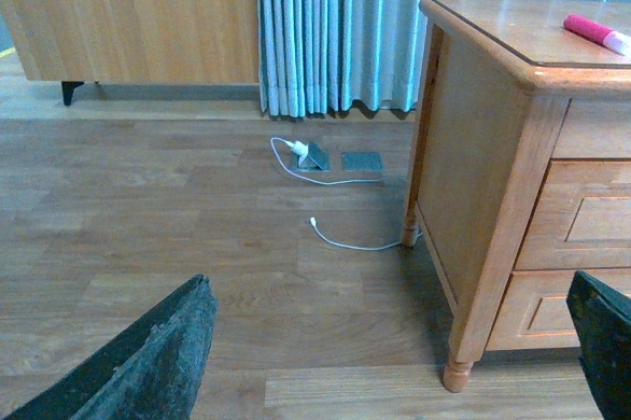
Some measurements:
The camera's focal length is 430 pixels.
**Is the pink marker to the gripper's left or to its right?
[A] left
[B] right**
[B]

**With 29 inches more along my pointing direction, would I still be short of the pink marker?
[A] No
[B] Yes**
[A]

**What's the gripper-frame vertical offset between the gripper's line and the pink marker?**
0.2 inches up

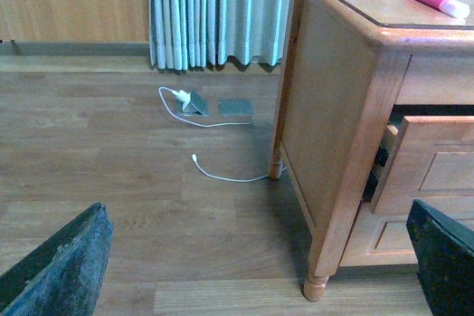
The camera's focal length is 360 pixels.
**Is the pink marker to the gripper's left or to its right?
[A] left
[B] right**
[B]

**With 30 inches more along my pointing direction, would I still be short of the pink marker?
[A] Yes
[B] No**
[B]

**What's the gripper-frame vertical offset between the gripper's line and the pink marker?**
0.2 inches up

